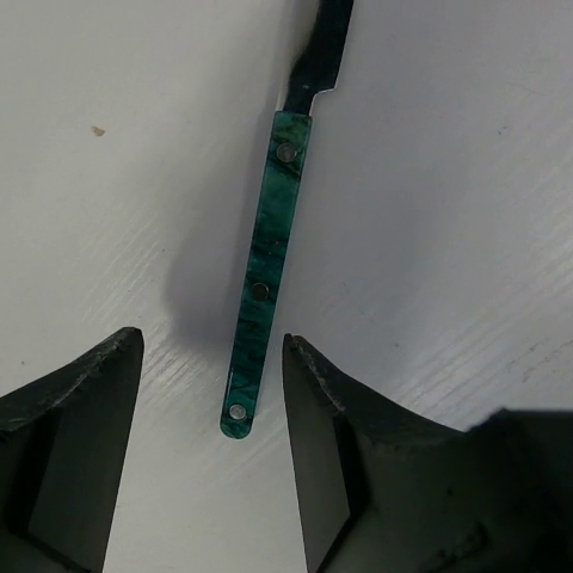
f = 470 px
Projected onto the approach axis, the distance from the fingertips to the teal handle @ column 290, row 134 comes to 49mm.
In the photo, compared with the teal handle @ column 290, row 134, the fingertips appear lower.
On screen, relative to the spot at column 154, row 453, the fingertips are higher.
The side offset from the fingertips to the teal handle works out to 25mm to the right.
